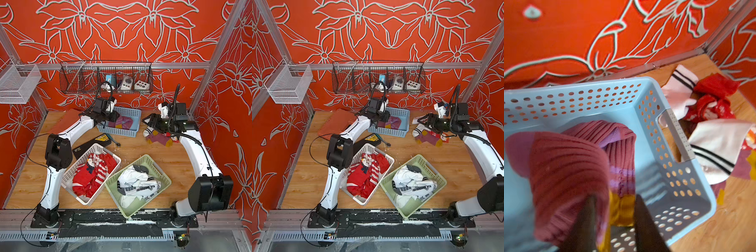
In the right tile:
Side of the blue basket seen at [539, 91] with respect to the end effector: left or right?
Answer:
left
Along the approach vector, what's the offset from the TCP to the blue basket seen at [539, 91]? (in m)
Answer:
0.125 m
